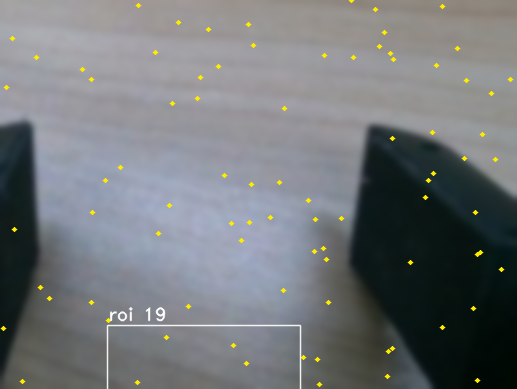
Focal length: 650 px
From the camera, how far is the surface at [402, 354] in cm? 10.8 centimeters
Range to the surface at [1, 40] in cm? 12.2 centimeters
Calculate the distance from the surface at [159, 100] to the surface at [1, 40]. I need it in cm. 3.5 centimeters
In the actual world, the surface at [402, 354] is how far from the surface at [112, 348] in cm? 4.5 centimeters
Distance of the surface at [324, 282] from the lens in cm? 11.1 centimeters
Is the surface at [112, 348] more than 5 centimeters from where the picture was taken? yes
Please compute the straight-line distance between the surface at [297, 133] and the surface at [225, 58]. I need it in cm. 2.1 centimeters
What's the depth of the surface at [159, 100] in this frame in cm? 12.1 centimeters
